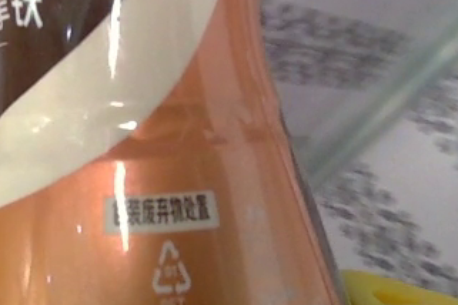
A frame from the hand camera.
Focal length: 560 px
What is the distance between the camera and the white label at (169, 213)? Roughly is fine. 61 millimetres
What is the distance between the camera and the brown bottle? Roughly is fine. 59 millimetres
In the real world, how long is the white label at (169, 213)? Roughly is fine. 12 millimetres
